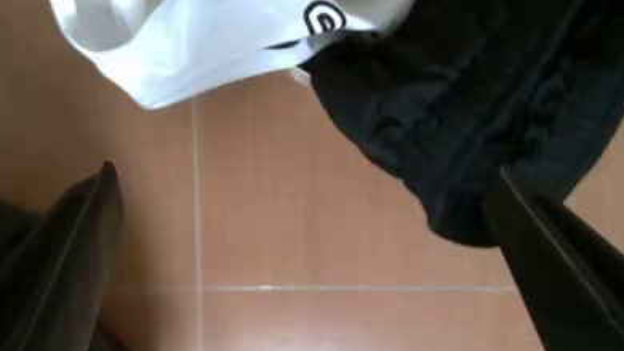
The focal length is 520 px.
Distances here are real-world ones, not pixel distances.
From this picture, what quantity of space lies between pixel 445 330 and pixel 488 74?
0.480m

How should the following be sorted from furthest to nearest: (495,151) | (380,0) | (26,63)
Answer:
(26,63)
(380,0)
(495,151)

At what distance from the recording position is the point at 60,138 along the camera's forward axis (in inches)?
26.08

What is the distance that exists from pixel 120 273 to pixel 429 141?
0.511 metres

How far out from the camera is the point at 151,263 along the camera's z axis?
67.1cm

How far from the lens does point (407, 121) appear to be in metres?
0.314

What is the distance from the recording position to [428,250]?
69.2cm

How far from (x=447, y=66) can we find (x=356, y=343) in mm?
470

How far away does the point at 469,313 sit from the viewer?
0.696 meters

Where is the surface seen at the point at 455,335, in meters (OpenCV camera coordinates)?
(0.190, 0.214, 0.694)

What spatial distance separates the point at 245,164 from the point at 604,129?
0.453 meters

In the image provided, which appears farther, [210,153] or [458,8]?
[210,153]

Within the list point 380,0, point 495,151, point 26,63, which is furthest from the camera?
point 26,63

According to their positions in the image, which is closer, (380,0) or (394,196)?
(380,0)

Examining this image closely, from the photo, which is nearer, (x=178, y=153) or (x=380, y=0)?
(x=380, y=0)

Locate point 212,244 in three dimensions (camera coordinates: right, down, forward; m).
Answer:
(-0.133, 0.091, 0.674)

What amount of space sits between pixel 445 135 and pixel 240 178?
0.404 m

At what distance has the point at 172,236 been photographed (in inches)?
26.44

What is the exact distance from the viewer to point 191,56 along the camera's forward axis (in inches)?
12.63

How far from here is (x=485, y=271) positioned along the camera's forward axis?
70.0cm

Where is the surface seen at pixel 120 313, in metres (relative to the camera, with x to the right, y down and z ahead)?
(-0.258, 0.186, 0.669)

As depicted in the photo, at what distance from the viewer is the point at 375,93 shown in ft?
1.059

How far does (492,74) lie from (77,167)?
551 mm
